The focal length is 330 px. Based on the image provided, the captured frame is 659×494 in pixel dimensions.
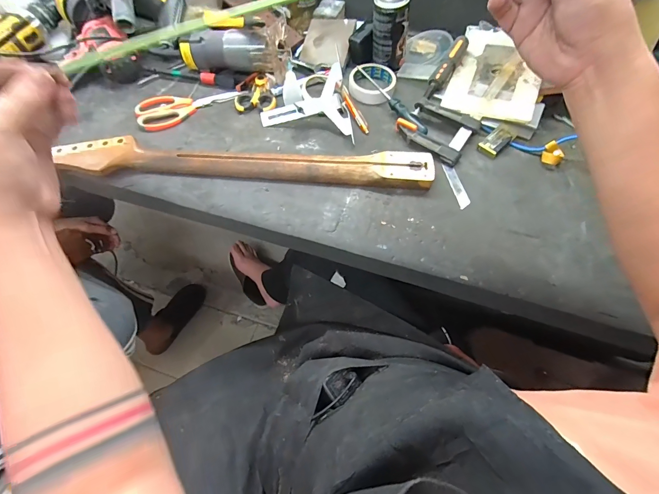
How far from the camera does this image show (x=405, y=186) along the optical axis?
1.695 ft

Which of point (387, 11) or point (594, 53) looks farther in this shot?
point (387, 11)

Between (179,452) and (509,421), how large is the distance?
0.50 metres

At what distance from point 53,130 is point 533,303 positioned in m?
0.58

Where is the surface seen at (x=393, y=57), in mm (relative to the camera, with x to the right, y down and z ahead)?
(125, -372, 647)

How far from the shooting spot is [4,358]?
270mm

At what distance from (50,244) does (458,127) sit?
0.59 m

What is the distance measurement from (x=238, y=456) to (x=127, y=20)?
776mm

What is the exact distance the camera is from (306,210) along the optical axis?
504mm

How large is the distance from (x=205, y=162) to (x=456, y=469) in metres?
0.51

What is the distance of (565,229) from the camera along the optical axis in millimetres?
488

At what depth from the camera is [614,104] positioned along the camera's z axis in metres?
0.31

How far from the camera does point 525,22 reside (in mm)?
338

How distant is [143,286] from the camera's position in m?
1.27

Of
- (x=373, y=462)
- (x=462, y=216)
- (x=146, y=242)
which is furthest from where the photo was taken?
(x=146, y=242)

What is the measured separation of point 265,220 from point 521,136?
0.47 metres

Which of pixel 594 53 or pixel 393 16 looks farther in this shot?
pixel 393 16

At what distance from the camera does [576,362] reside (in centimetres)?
76.1

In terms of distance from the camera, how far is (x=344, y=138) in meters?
0.58

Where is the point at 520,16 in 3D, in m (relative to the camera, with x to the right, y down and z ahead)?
(0.196, -0.237, 0.339)

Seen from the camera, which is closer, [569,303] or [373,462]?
[373,462]

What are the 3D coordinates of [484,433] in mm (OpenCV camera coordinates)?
(109, 132, 234)

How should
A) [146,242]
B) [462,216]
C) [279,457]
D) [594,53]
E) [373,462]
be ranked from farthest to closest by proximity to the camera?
[146,242] > [462,216] > [279,457] > [594,53] > [373,462]
